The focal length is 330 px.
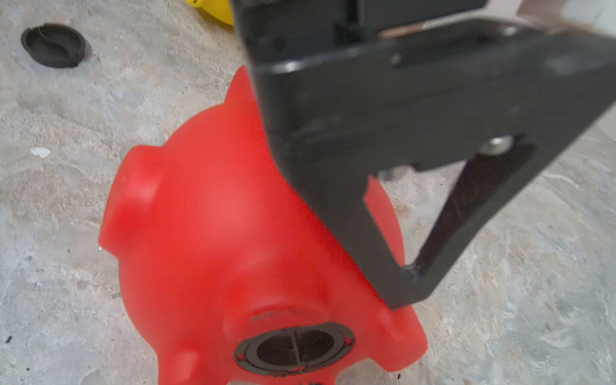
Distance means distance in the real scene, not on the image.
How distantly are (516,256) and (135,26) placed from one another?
365mm

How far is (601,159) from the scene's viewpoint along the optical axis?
0.423m

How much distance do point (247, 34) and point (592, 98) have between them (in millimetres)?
64

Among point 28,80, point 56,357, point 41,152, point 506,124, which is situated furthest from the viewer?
point 28,80

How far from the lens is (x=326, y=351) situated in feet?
0.388

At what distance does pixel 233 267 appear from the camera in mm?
91

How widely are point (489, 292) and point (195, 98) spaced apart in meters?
0.264

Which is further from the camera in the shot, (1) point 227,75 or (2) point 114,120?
(1) point 227,75

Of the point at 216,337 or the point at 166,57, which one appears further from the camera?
the point at 166,57

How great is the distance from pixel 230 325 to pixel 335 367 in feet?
0.198

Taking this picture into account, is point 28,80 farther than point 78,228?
Yes

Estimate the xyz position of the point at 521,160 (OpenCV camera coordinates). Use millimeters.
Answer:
(47, -6, 74)

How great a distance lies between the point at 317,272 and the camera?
92mm

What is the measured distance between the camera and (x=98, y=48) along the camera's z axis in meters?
0.258

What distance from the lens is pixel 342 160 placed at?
61mm

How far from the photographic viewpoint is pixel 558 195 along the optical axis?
34.7cm

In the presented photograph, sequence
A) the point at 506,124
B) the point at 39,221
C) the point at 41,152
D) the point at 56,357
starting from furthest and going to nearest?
the point at 41,152 > the point at 39,221 > the point at 56,357 > the point at 506,124

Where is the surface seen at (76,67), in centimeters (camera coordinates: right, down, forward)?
(-16.5, -8.2, 24.2)

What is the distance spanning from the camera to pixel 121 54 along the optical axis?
0.262m

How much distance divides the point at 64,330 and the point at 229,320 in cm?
11.9

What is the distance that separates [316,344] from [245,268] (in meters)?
0.047

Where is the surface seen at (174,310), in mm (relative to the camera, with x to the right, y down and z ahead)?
(-40, 34, 99)

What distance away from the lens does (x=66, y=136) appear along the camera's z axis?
0.210 meters
